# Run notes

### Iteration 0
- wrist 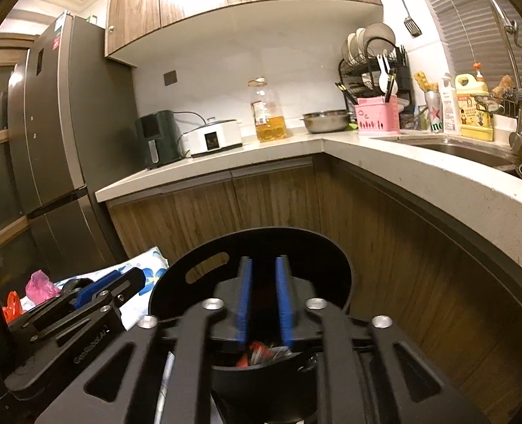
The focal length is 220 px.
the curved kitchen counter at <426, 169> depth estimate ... 19.8 cm
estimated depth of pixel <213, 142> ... 93.6 cm
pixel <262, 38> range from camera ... 100.9 cm

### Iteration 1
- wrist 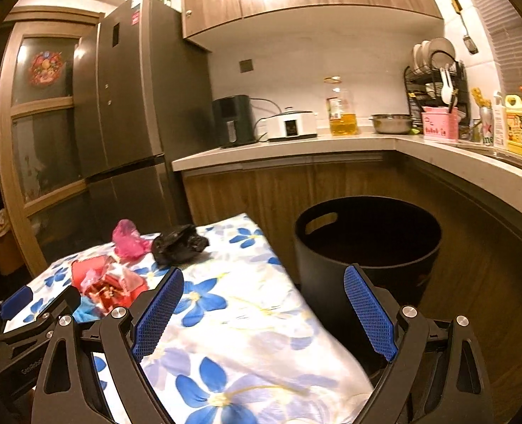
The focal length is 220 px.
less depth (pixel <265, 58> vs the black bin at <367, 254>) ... the black bin at <367, 254>
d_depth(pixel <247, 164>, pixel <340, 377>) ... 74.1 cm

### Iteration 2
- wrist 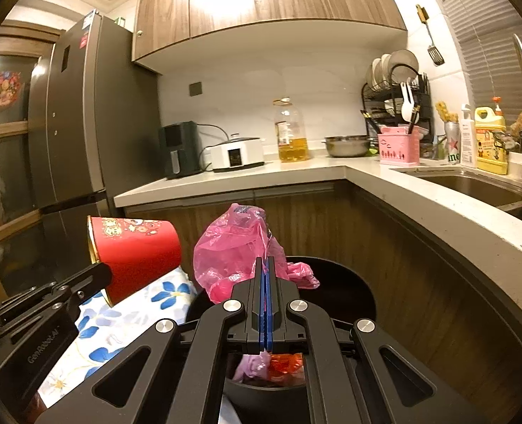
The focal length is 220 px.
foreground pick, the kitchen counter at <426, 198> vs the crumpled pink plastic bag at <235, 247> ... the crumpled pink plastic bag
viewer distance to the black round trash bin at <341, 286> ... 28.5 cm
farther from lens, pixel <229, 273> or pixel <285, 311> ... pixel <229, 273>
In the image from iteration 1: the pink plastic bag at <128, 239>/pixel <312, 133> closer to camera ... the pink plastic bag at <128, 239>
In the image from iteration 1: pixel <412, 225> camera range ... 30.7 cm
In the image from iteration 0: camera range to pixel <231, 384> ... 13.1 cm
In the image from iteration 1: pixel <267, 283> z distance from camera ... 32.0 cm
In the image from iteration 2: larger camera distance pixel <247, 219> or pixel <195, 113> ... pixel <195, 113>
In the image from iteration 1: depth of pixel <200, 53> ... 111.2 cm
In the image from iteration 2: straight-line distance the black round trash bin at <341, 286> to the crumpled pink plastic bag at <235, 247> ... 20.4 cm
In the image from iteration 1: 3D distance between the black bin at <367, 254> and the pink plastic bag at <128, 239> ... 49.7 cm
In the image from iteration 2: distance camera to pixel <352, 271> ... 26.5 cm
